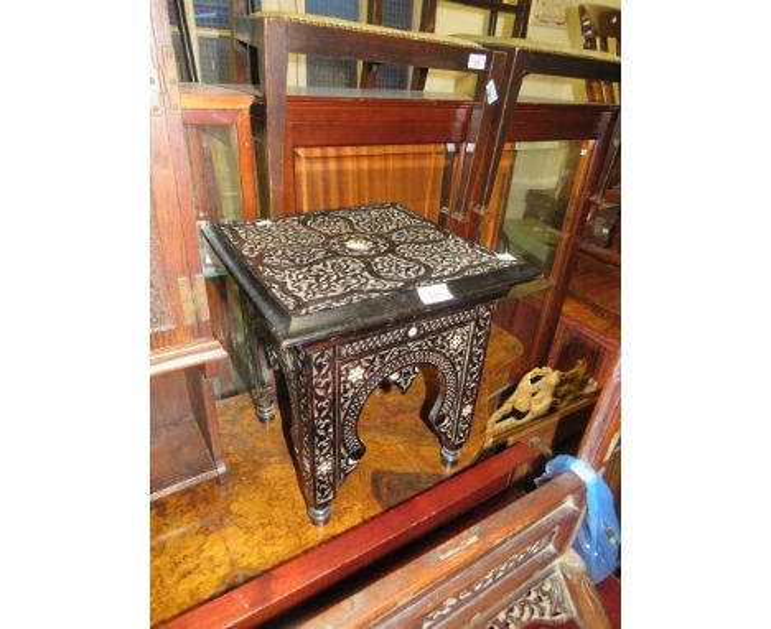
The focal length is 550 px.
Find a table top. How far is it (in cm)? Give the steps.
Location: (358, 270)
Endpoints: (223, 264), (536, 274)
Span in the image = sqrt((536 - 223)^2 + (274 - 264)^2) = 313 px
Actual span: about 45.0 cm
Depth = focal length * actual span / span in the image = 550 * 45.0 / 313 = 79.1 cm
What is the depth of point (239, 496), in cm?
93.5
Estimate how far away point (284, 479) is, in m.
0.970
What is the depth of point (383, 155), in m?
1.091
